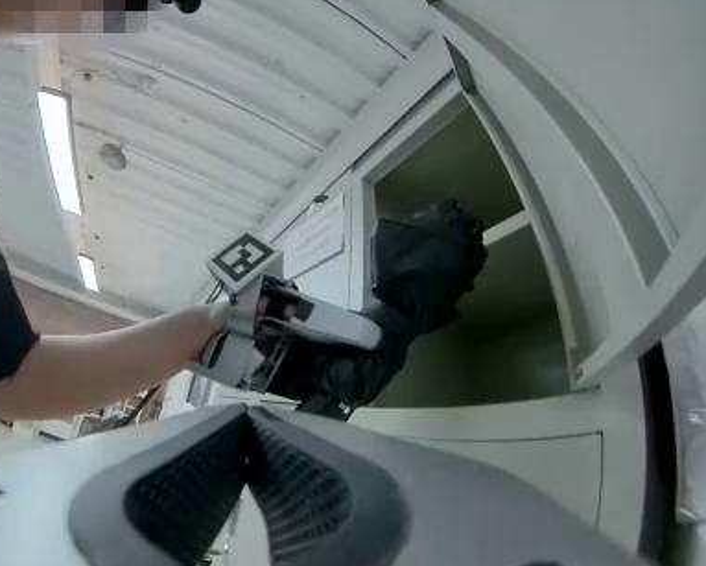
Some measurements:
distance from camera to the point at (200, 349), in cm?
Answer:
23.3
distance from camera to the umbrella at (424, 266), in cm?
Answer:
24.9
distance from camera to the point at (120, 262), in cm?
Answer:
274.3
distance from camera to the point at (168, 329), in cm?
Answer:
22.5
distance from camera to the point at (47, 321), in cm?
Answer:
268.2
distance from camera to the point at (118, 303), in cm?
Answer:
337.7
